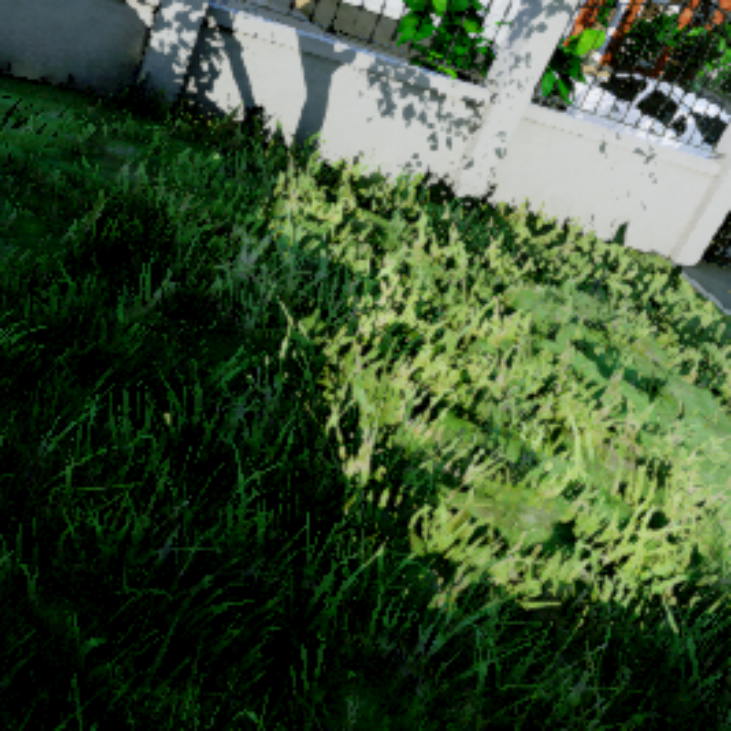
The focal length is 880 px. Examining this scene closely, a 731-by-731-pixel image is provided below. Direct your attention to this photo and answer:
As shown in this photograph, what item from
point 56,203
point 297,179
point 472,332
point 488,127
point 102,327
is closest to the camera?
point 102,327

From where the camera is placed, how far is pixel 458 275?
642 centimetres

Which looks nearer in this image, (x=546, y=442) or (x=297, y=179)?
(x=546, y=442)

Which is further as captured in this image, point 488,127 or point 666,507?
point 488,127

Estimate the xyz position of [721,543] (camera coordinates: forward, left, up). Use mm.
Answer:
(4715, -1825, -863)

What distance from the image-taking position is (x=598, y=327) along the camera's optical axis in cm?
651

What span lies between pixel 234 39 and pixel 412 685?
5.49 m

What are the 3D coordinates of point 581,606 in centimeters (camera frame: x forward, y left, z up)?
(400, -93, -99)

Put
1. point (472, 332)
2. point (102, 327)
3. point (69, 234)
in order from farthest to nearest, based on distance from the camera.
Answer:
1. point (472, 332)
2. point (69, 234)
3. point (102, 327)

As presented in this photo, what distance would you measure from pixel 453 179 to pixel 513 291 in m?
2.58

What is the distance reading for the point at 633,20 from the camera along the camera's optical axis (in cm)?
2150

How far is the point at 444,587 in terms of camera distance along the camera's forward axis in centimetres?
351

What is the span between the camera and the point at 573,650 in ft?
12.5

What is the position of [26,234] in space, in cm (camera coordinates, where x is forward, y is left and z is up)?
(475, 186, 75)

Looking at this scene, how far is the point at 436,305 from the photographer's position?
217 inches

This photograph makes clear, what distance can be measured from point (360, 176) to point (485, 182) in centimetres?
167

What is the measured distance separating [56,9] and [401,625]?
5328 mm

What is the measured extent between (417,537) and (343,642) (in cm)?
79

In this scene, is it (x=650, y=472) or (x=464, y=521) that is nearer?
(x=464, y=521)

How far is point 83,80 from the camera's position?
22.5 ft

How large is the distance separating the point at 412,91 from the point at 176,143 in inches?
95.3

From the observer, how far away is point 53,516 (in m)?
3.10

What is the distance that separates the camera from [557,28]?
7839 mm
